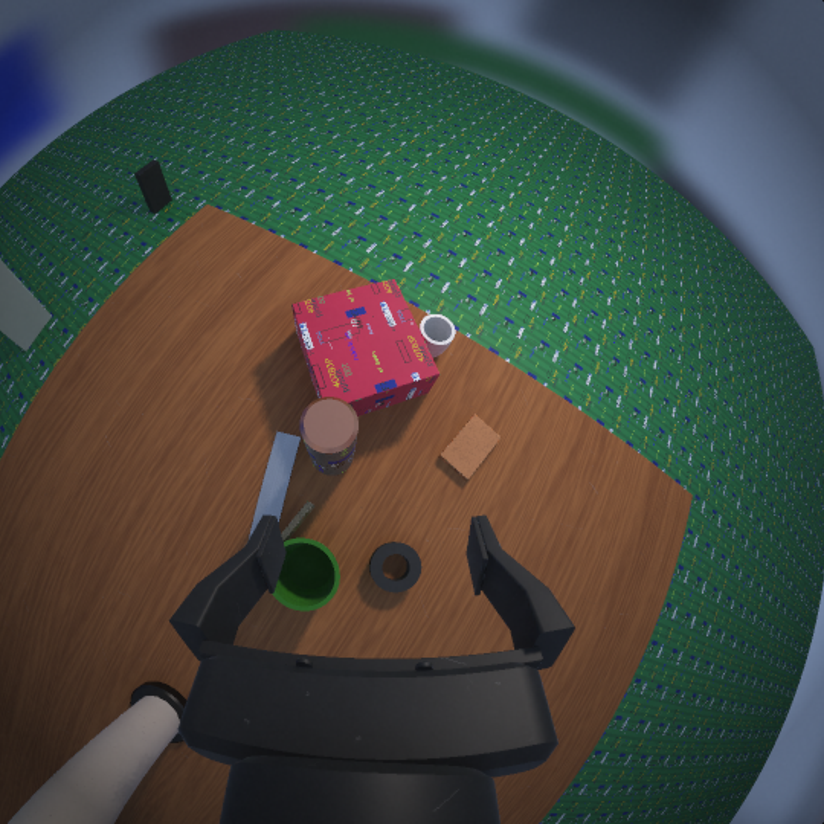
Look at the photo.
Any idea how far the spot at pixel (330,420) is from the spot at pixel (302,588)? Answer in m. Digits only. 0.21
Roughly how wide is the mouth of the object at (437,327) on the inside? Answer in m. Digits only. 0.04
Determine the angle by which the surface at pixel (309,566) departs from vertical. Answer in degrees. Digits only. 90
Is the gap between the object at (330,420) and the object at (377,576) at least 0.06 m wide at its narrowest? Yes
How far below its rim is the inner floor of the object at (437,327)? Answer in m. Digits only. 0.05
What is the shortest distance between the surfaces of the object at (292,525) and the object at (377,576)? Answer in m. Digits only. 0.09
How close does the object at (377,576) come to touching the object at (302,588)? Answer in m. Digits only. 0.04
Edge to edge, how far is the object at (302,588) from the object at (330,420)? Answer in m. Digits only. 0.08
